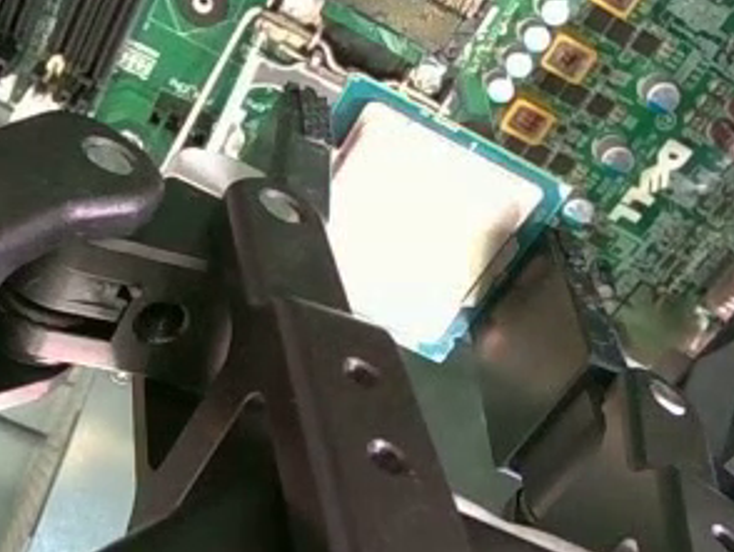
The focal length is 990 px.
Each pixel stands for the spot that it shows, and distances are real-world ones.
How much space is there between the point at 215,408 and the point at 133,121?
16.9cm

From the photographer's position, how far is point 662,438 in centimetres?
11.4

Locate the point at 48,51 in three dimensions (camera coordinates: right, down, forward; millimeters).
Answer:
(-77, -54, 236)

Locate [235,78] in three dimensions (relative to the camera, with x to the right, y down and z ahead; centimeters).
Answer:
(-3.2, -4.9, 24.3)

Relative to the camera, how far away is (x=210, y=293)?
0.356 ft

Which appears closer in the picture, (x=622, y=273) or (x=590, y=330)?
(x=590, y=330)

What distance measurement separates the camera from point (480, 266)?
15.5 centimetres

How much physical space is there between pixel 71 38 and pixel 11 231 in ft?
0.520

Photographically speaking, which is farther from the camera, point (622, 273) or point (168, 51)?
point (622, 273)

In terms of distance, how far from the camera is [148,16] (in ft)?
0.774

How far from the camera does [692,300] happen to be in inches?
10.94

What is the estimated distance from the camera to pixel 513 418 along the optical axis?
5.40 inches

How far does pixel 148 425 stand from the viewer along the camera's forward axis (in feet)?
0.363

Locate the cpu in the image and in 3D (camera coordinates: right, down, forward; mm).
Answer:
[430,213], at (10, -9, 150)

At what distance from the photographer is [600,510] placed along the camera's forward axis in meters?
0.110

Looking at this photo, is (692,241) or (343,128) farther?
(692,241)

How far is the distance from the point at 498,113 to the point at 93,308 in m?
0.159
